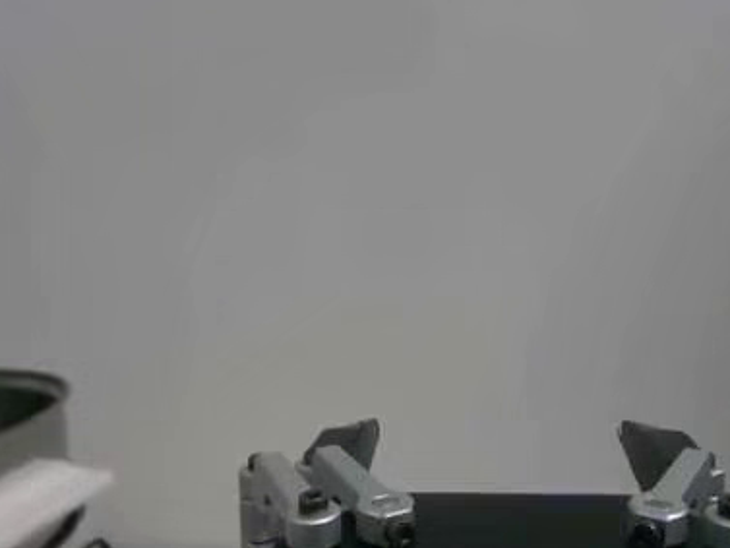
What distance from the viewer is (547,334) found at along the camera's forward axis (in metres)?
0.56

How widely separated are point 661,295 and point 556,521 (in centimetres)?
44.5

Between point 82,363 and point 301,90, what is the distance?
34.0 cm

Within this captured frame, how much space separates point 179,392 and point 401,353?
22.1cm

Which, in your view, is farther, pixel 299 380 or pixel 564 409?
pixel 299 380

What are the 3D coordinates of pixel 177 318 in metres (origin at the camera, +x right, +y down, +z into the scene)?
(-0.174, 0.043, 0.640)

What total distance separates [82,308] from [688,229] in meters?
0.57

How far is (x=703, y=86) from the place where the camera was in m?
0.51

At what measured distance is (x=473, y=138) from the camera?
0.56 metres

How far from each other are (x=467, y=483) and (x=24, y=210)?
49.7 cm

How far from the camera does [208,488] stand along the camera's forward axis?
649 millimetres

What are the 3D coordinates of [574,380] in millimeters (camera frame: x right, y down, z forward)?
(192, 98, 559)

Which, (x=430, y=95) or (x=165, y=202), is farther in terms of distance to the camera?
(x=165, y=202)

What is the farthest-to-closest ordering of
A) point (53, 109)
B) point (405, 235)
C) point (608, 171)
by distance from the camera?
point (53, 109)
point (405, 235)
point (608, 171)

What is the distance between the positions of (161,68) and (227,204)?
13.5cm

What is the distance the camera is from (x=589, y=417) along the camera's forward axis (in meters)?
0.56

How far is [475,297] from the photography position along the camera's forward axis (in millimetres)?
571

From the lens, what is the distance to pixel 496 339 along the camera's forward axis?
22.46 inches

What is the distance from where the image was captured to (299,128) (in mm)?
592

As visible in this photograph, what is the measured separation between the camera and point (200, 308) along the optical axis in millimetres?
633

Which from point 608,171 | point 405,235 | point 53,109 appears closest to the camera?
point 608,171

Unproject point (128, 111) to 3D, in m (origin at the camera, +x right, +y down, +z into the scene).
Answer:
(-0.213, -0.149, 0.628)

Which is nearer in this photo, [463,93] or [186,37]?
[463,93]
